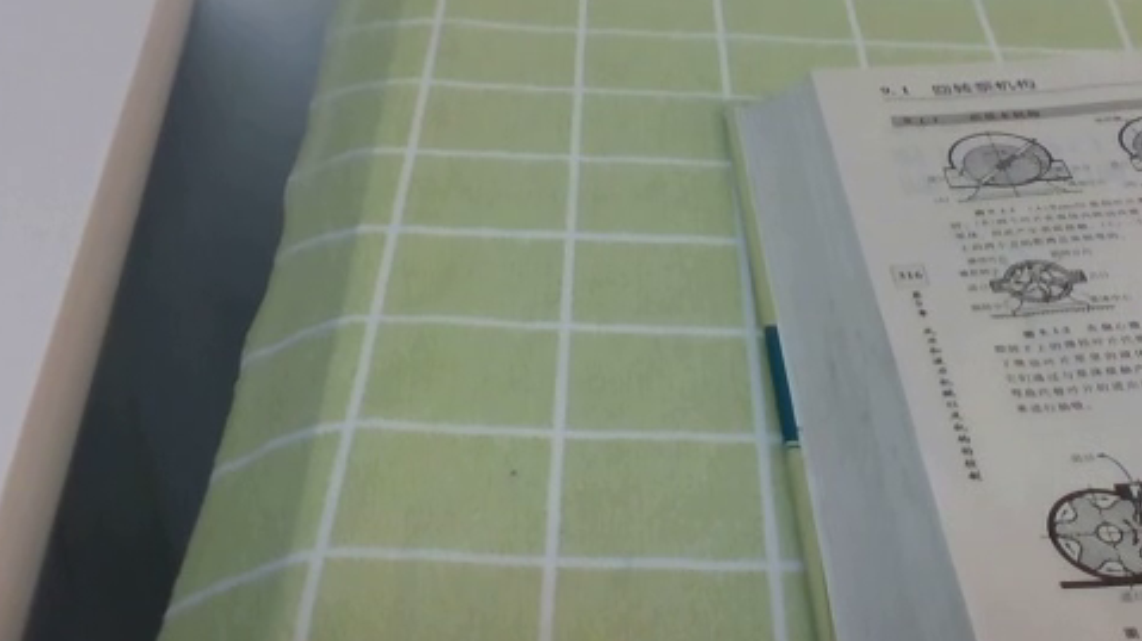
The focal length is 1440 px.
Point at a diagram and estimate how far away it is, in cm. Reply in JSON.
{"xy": [990, 163], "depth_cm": 42.1}
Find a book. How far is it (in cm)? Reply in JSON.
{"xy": [1126, 325], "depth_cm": 36.0}
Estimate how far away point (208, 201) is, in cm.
66.5
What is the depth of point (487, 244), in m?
0.410
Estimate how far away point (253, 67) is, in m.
0.621
